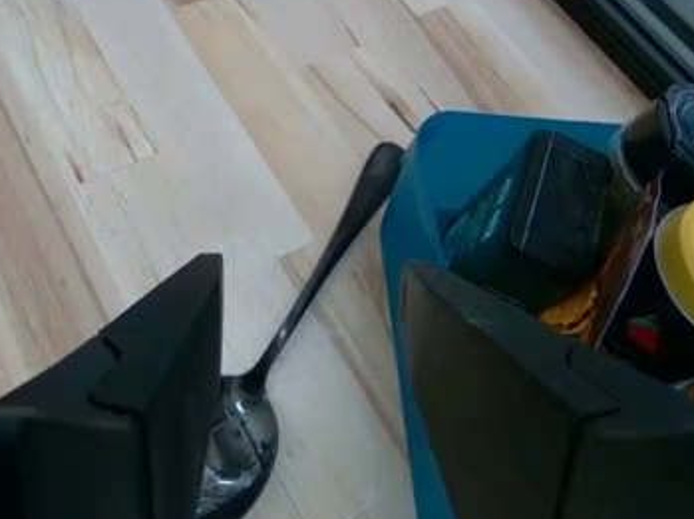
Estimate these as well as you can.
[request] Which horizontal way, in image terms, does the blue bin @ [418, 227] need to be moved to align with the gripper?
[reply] left
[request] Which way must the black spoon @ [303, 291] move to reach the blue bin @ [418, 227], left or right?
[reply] right
